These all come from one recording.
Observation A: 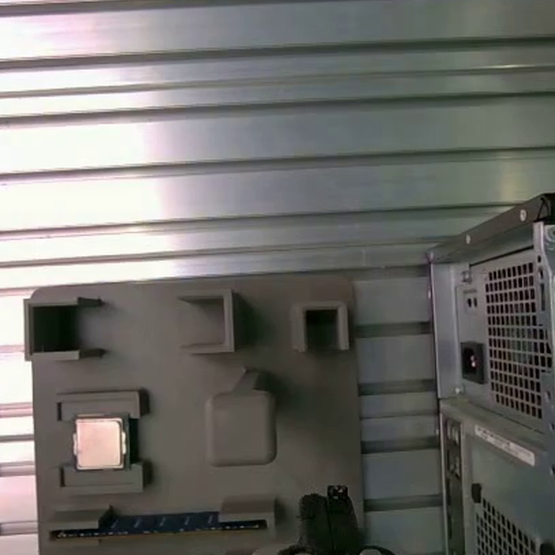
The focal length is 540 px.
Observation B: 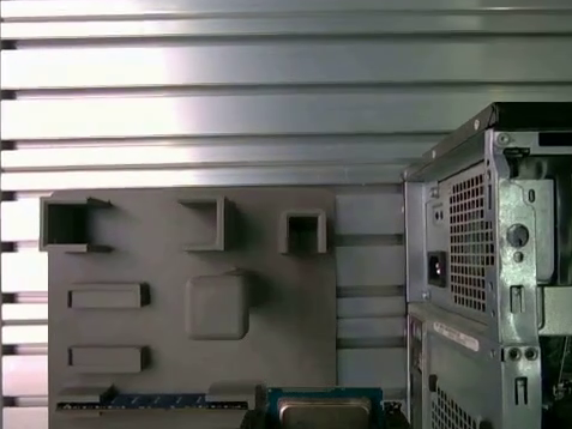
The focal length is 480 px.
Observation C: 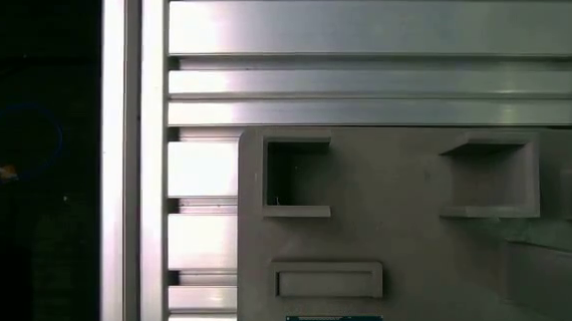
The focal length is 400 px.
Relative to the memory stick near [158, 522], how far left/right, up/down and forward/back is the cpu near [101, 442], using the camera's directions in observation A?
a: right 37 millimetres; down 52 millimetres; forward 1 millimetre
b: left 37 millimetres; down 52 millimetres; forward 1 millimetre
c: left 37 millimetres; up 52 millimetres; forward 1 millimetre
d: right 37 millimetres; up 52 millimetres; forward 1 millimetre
c
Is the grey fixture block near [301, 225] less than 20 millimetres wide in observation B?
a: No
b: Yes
a
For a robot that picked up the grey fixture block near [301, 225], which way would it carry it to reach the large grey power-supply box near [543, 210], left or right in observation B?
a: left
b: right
b
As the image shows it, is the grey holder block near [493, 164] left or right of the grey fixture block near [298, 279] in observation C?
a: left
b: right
b
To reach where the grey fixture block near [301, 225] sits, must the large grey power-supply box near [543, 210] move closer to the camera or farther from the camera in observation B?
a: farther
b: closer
a
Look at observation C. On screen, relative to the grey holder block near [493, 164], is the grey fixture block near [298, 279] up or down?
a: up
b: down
b
